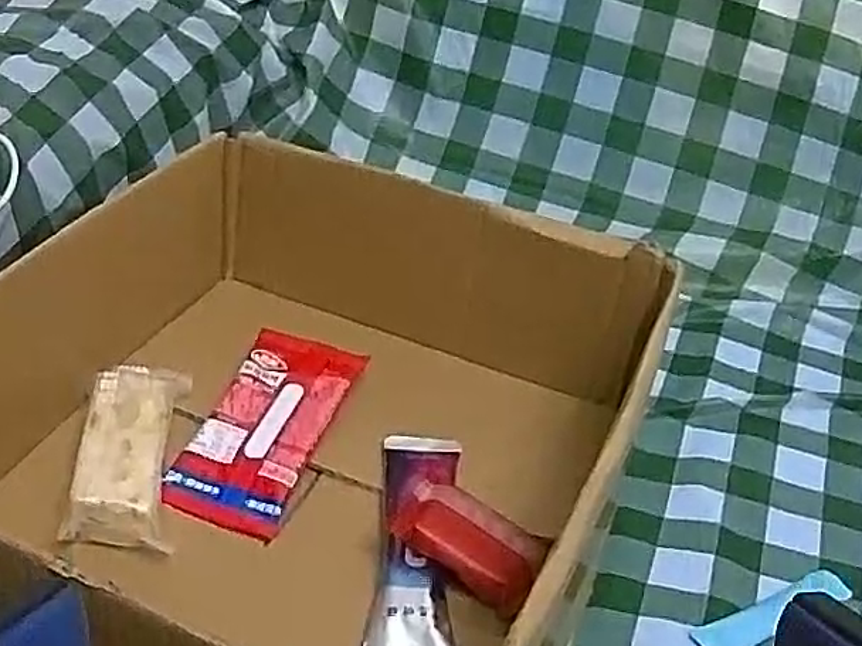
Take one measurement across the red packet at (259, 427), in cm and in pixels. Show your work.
Physical span: about 5.4 cm
Opposite edges: (217, 405), (310, 454)
Span in the image = sqrt((310 - 217)^2 + (454 - 405)^2) = 105 px
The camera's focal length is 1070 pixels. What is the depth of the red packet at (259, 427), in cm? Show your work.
Depth = focal length * physical span / span in the image = 1070 * 5.4 / 105 = 55.0 cm
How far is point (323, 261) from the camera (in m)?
0.623
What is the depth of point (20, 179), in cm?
55.3
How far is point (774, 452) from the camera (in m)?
0.616
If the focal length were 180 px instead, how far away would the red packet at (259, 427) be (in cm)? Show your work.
Depth = focal length * physical span / span in the image = 180 * 5.4 / 105 = 9.3 cm
